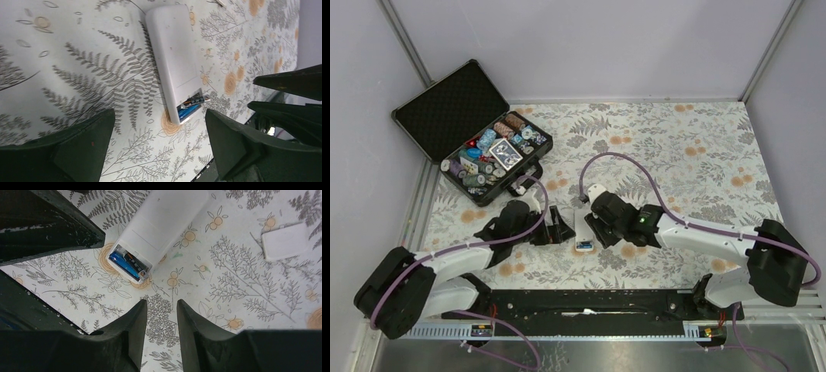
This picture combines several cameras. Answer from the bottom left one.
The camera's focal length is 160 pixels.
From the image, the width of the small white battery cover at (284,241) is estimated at 3.6 cm.
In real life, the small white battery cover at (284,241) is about 5.2 cm long.
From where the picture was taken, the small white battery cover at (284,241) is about 18.9 cm away.
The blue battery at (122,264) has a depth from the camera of 19.7 cm.
